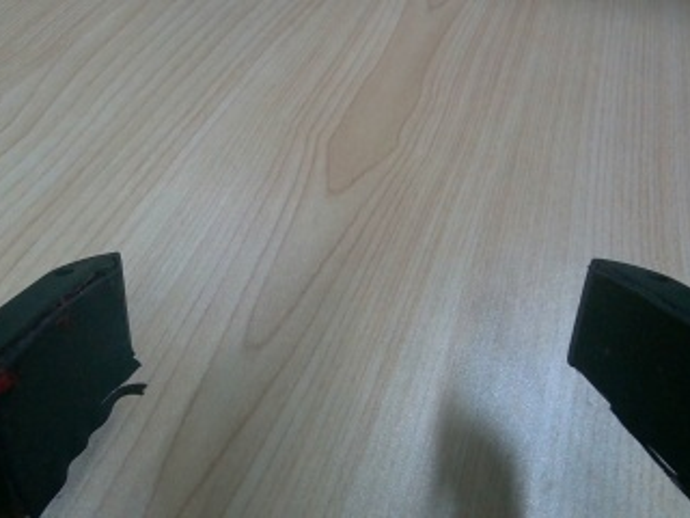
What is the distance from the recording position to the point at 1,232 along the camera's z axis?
0.430 feet

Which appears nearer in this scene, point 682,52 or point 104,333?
point 104,333

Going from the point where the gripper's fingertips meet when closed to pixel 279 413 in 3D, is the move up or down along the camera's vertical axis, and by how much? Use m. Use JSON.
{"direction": "down", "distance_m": 0.029}

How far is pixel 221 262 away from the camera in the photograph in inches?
5.24

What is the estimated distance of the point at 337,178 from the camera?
0.157 m

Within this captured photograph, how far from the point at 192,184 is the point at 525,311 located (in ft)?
0.353

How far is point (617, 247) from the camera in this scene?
0.497ft

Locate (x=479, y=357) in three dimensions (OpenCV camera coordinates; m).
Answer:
(0.035, 0.026, 0.125)

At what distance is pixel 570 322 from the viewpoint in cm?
13.4

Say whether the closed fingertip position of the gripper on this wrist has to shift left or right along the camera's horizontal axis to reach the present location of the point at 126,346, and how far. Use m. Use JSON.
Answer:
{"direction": "left", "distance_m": 0.037}

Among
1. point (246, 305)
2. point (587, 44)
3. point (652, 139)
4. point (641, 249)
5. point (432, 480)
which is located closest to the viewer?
point (432, 480)

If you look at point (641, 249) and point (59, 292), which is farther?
point (641, 249)

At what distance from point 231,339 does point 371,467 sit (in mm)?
46

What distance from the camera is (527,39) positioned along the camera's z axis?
21.7 centimetres

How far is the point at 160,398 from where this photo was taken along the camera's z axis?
0.359 feet

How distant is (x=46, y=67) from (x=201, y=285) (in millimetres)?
125

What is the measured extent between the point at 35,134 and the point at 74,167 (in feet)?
0.078

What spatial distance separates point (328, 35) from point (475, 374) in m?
0.158

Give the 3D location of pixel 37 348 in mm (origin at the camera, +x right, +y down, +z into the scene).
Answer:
(-40, 12, 58)

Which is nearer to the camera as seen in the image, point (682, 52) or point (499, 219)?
point (499, 219)

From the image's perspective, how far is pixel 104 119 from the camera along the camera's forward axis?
163mm

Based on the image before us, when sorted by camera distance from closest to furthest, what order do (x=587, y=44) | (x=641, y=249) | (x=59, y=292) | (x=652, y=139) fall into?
(x=59, y=292), (x=641, y=249), (x=652, y=139), (x=587, y=44)

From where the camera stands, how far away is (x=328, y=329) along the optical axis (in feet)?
0.409

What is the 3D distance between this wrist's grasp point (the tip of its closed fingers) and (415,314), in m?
0.026

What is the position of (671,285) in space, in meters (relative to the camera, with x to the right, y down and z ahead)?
(0.053, 0.004, 0.080)

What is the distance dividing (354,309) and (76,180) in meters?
0.100

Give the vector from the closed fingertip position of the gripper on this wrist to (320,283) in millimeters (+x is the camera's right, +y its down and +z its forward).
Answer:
(-7, -1, 19)
